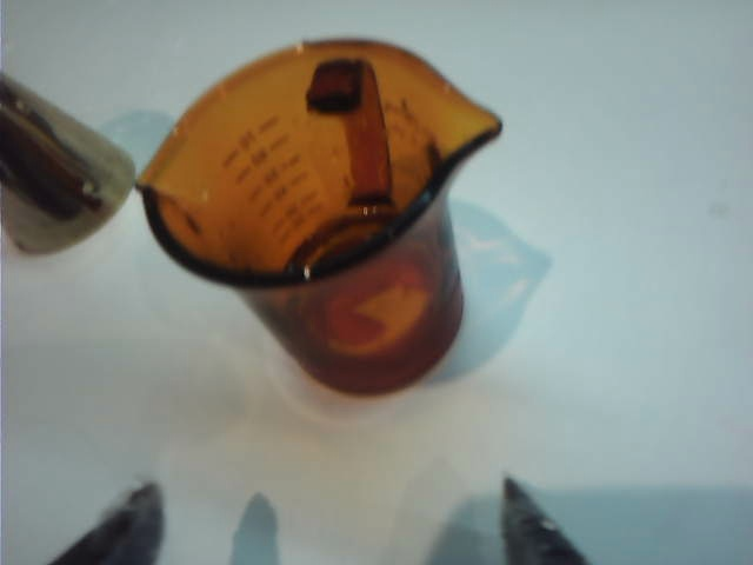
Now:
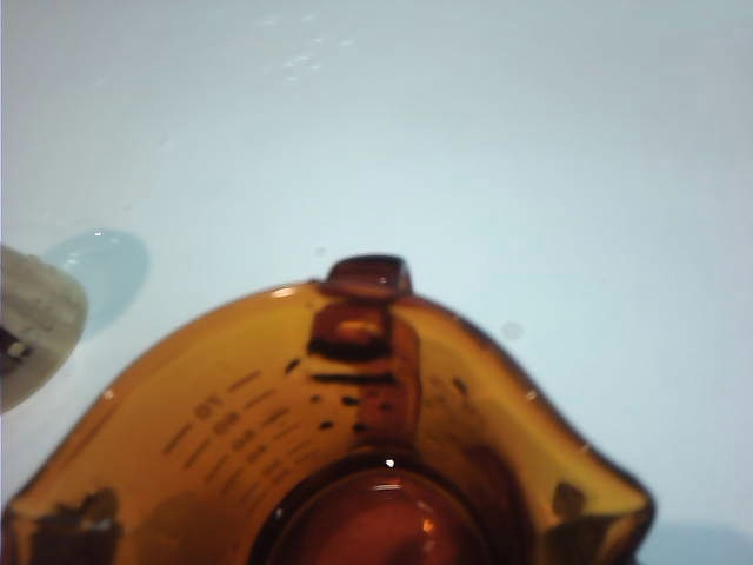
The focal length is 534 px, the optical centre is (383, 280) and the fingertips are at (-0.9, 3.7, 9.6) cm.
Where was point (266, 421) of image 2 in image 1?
[285, 165]
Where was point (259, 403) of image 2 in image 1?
[279, 146]
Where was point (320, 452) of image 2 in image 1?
[323, 206]
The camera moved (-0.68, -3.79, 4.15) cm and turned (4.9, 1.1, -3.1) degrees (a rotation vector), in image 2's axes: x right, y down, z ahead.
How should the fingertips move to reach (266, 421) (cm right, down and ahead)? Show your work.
Same point in image 1: (285, 165)
Lens distortion: small
Without the rotation = (285, 165) rotated by (-4.9, -1.1, 3.1) degrees = (281, 206)
Shift in y = 206 - 421 = -215 px
Pixels from centre = 206 - 280 = -74 px
Depth = (focal length * move down - pixels from centre * move ahead) / shift = (534 * (-3.79) - (-74) * 4.15) / (-215) = (-2023.86 - (-307.1)) / (-215) = -1716.76 / (-215) = 8.0 cm
Right of the camera = (x - centre x) * depth / focal length = (266 - 383) * 8.0 / 534 = -1.8 cm
Down from the camera = (y - centre y) * depth / focal length = (421 - 280) * 8.0 / 534 = 2.1 cm
Offset = (right, down, depth) - fingertips = (-1.8, 2.1, 8.0) - (-0.9, 3.7, 9.6) = (-0.9, -1.6, -1.6) cm
Would closing now pinch that exact spot? no
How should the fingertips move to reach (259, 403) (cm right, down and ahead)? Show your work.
Same point in image 1: (279, 146)
Lens distortion: small
Without the rotation = (279, 146) rotated by (-4.9, -1.1, 3.1) degrees = (276, 188)
Shift in y = 188 - 403 = -215 px
Pixels from centre = 188 - 280 = -92 px
Depth = (focal length * move down - pixels from centre * move ahead) / shift = (534 * (-3.79) - (-92) * 4.15) / (-215) = (-2023.86 - (-381.8)) / (-215) = -1642.06 / (-215) = 7.6 cm
Right of the camera = (x - centre x) * depth / focal length = (259 - 383) * 7.6 / 534 = -1.8 cm
Down from the camera = (y - centre y) * depth / focal length = (403 - 280) * 7.6 / 534 = 1.8 cm
Offset = (right, down, depth) - fingertips = (-1.8, 1.8, 7.6) - (-0.9, 3.7, 9.6) = (-0.9, -1.9, -2.0) cm
Would closing now pinch that exact spot? no
